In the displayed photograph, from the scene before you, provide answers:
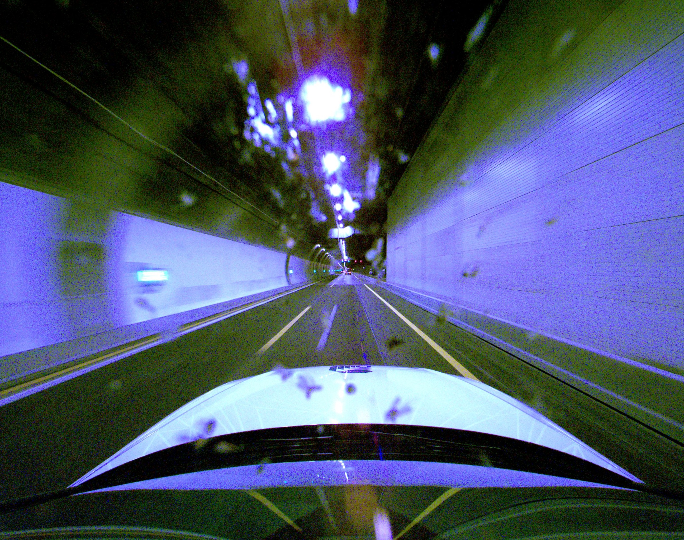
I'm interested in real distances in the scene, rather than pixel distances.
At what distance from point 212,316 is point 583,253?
9562 millimetres

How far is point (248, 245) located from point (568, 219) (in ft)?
48.2

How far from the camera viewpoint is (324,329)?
21.9 feet

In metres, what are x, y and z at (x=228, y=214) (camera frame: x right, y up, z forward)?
(-5.41, 2.43, 11.69)

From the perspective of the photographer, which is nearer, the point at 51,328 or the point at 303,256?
the point at 51,328

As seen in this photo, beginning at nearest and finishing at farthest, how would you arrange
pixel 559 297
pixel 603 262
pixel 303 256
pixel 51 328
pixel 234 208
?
pixel 603 262
pixel 559 297
pixel 51 328
pixel 234 208
pixel 303 256

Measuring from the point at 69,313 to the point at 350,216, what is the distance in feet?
88.0

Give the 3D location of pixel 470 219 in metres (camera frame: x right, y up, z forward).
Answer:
(3.76, 1.46, 7.80)

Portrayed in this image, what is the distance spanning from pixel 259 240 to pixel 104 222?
10571mm

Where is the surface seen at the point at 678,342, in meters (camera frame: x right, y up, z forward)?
(3.68, -0.81, 2.84)

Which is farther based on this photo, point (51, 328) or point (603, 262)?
point (51, 328)

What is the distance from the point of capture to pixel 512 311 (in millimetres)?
5734

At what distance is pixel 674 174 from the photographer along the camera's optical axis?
2.90 metres

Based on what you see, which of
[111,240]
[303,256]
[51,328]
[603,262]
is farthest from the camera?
[303,256]

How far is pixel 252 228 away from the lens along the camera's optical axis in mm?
14968

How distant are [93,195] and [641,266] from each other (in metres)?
10.1

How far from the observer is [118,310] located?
6.66 m

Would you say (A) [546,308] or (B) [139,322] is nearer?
(A) [546,308]

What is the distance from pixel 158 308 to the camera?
8018 mm

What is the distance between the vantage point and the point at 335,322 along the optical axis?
7.46m

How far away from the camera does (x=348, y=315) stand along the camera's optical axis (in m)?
8.44

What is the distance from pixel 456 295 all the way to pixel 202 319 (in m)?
8.32

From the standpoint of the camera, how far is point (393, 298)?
13285mm
